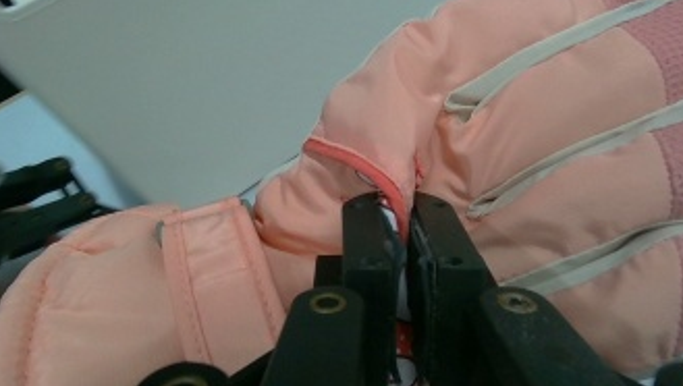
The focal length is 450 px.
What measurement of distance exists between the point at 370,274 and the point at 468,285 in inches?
0.65

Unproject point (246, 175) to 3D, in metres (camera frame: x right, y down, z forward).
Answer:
(-0.059, -0.011, 0.282)

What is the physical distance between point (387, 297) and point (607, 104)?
0.206 ft

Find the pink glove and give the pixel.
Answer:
(497,152)

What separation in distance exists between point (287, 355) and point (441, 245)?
0.036 m

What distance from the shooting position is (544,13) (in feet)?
0.340

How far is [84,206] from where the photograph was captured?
22.9 cm

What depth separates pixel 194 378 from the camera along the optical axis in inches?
2.32

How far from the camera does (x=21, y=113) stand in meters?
0.373

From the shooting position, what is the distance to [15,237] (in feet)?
0.703

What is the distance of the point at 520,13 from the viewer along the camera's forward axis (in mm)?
105

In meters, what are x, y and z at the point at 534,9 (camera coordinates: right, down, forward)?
(0.045, -0.043, 0.105)

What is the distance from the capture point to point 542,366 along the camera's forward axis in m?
0.055

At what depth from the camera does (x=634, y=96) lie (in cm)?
9.3
